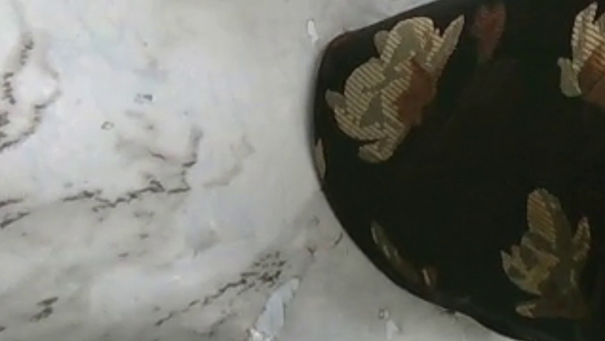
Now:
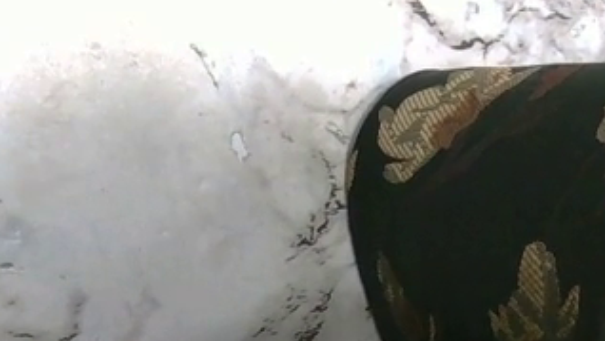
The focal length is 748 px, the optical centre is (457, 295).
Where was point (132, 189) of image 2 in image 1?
[236, 52]
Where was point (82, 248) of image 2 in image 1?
[200, 93]
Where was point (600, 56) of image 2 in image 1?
hidden
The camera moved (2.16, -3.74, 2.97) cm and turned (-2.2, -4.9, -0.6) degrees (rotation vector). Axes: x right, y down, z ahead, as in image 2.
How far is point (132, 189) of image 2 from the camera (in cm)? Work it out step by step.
Same point in image 1: (236, 52)
Lens distortion: small
Corrected for the turn = (236, 52) rotated by (2.2, 4.9, 0.6) degrees = (304, 23)
Disparity in x = 304 - 132 = 172 px
Pixels from centre = 304 - 457 = -153 px
Depth = (focal length * move right - pixels from centre * move ahead) / disparity = (748 * 2.16 - (-153) * 2.97) / 172 = (1615.68 - (-454.41)) / 172 = 2070.09 / 172 = 12.0 cm
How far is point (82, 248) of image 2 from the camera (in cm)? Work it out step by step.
Same point in image 1: (200, 93)
Lens distortion: small
Corrected for the turn = (200, 93) rotated by (2.2, 4.9, 0.6) degrees = (269, 65)
Disparity in x = 269 - 82 = 187 px
Pixels from centre = 269 - 457 = -188 px
Depth = (focal length * move right - pixels from centre * move ahead) / disparity = (748 * 2.16 - (-188) * 2.97) / 187 = (1615.68 - (-558.36)) / 187 = 2174.04 / 187 = 11.6 cm
